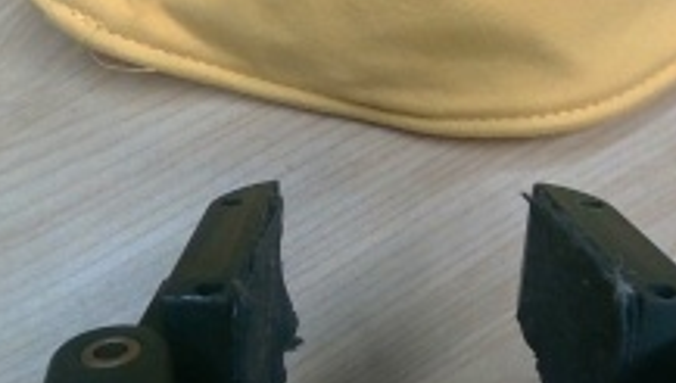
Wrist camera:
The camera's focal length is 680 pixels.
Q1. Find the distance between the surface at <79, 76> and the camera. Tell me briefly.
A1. Its depth is about 15.7 cm.

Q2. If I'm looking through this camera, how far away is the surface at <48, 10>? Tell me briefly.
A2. 14.1 cm from the camera.

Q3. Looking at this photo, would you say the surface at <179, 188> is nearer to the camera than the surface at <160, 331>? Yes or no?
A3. no

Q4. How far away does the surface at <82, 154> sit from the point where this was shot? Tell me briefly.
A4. Depth: 14.9 cm.

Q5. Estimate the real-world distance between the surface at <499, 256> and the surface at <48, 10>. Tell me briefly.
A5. Best guess: 10.7 cm.

